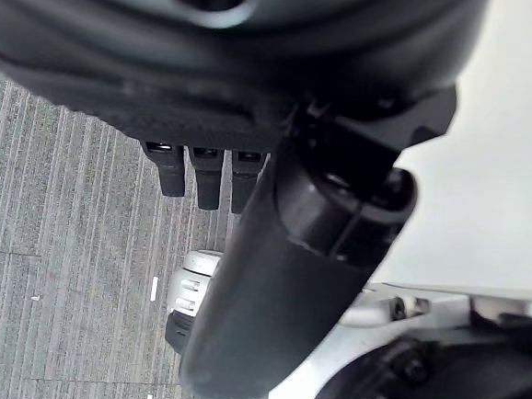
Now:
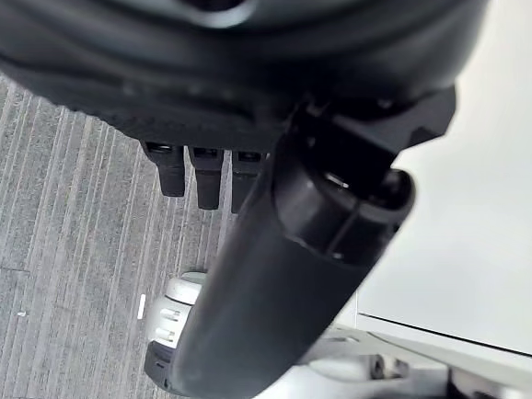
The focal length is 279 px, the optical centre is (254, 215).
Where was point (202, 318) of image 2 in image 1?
on the gripper
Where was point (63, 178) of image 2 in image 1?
[70, 162]
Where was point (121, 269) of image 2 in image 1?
[133, 253]
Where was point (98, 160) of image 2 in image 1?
[103, 143]
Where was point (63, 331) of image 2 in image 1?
[77, 314]
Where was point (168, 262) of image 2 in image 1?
[179, 245]
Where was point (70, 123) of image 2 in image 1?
hidden
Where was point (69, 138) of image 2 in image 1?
[73, 121]
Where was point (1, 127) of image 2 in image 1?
[3, 111]
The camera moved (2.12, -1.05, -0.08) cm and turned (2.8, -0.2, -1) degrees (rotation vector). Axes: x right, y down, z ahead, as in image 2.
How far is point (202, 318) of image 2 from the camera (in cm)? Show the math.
Same point in image 1: it moves with the camera, so can't triangulate
Depth ≈ 6.9 cm
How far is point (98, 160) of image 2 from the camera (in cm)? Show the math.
Same point in image 1: (103, 143)
Lens distortion: small
With the camera's turn undone = (103, 143) rotated by (-2.8, 0.2, 1) degrees = (107, 155)
Shift in x = 107 - 98 = 9 px, too small to triangulate
Depth ≈ 59.1 cm
